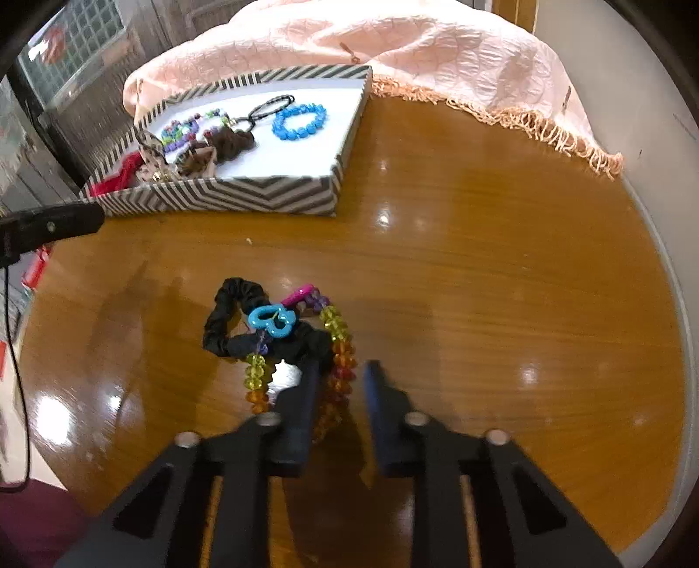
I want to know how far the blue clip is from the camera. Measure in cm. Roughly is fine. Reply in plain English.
The blue clip appears at a camera distance of 14 cm.
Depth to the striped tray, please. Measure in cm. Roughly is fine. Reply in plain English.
In this image, the depth of the striped tray is roughly 15 cm.
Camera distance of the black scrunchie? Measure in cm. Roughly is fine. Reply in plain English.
The black scrunchie appears at a camera distance of 13 cm.
